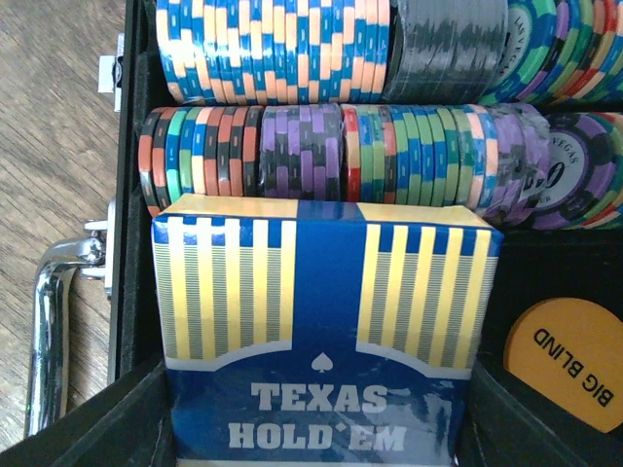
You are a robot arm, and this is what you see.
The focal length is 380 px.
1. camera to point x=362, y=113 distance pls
4.3 in
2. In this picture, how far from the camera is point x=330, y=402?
3.1 in
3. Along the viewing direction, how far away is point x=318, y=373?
3.0 in
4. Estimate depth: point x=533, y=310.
5.4 in
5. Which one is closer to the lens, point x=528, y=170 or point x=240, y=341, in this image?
Point x=240, y=341
